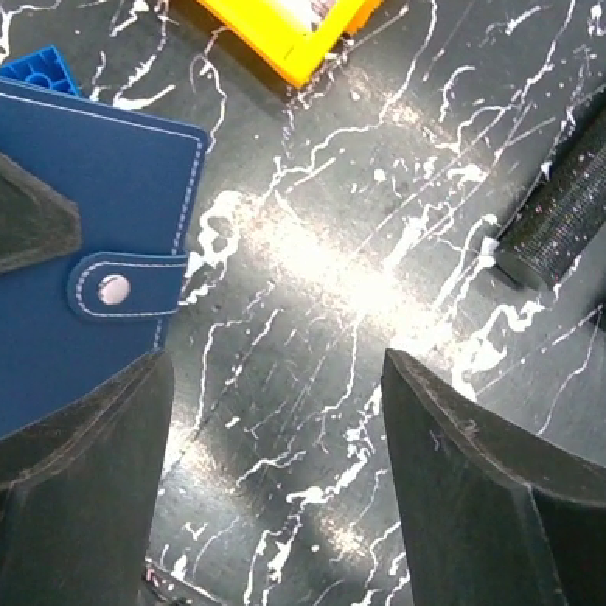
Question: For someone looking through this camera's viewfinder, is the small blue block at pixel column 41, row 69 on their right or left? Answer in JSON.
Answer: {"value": "left"}

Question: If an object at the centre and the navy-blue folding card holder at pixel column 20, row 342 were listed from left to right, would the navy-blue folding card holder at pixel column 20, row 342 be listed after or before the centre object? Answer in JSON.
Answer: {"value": "before"}

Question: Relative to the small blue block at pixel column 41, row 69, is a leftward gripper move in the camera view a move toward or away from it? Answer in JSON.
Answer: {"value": "toward"}

